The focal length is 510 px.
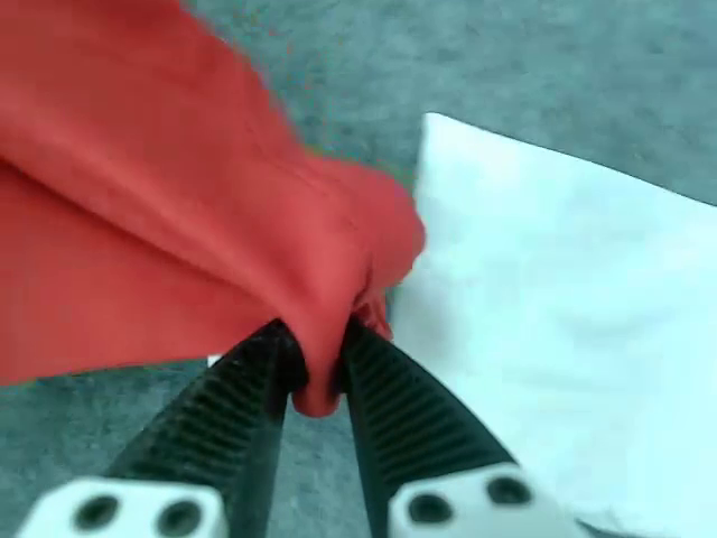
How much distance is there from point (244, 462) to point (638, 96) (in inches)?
9.87

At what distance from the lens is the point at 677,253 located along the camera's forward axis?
22.2cm

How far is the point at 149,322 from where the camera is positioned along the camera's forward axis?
15.5 cm

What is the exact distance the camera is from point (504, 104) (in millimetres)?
234

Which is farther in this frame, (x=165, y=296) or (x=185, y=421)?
(x=165, y=296)

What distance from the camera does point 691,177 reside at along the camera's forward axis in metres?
0.247

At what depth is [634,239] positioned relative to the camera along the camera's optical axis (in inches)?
8.67

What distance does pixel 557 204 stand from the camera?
8.59 inches

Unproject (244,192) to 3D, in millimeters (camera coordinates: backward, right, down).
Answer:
(-144, -30, -20)

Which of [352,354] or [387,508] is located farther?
[352,354]

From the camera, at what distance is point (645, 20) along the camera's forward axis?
250 millimetres

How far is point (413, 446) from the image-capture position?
0.090m

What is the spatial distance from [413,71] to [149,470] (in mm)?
199

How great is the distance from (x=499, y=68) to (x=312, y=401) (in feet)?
0.595

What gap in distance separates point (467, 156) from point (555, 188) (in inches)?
1.57

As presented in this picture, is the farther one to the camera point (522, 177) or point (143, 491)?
point (522, 177)

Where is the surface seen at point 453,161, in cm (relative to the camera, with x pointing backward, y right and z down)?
(-21.9, 4.3, -4.3)
